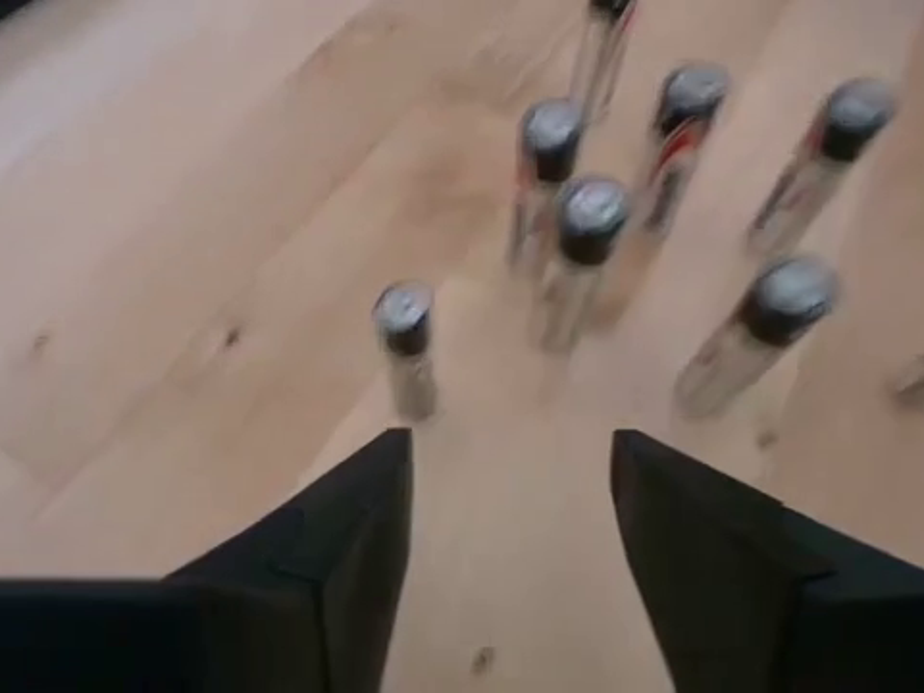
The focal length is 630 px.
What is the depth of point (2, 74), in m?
0.226
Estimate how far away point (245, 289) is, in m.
0.178
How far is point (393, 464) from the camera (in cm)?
9.0
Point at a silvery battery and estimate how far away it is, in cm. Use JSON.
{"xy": [857, 112], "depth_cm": 14.0}
